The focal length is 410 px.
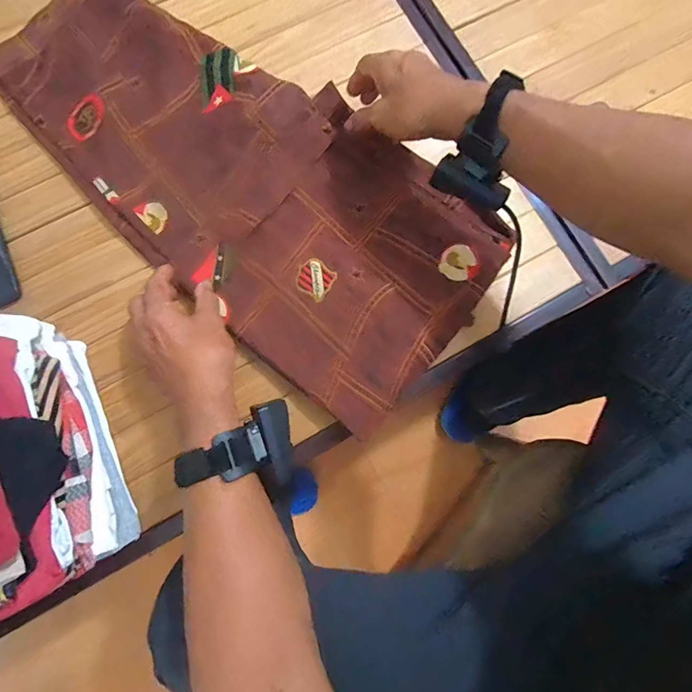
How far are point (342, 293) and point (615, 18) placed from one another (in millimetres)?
624

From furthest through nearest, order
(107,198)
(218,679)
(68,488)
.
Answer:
(107,198)
(68,488)
(218,679)

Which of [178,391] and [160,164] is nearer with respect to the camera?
[178,391]

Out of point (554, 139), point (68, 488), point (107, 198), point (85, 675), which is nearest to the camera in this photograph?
point (554, 139)

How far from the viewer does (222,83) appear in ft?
1.402

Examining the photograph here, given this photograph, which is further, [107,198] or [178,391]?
[107,198]

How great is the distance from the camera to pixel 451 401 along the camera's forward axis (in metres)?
0.783

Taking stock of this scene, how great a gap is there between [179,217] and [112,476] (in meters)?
0.275

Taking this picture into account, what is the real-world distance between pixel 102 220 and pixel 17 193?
0.104 meters

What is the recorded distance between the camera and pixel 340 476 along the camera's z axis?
0.822 meters

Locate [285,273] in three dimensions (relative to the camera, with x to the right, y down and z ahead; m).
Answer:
(-0.065, -0.078, 0.420)

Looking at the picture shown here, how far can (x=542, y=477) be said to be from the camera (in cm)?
60.1

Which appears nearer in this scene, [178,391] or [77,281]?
[178,391]

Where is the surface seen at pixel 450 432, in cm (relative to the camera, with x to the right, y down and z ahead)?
(19.5, 16.0, 81.0)

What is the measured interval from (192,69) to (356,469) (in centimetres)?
70.9

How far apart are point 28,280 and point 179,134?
23.3 cm

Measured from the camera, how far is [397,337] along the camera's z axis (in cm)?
42.8

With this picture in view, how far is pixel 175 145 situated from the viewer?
0.431 meters

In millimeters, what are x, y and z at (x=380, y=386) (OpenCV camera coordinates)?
(33, 39, 421)

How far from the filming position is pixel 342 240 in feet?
1.391

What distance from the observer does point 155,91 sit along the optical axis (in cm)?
42.9

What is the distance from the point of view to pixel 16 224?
41.6 centimetres

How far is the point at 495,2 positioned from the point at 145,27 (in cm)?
53.1
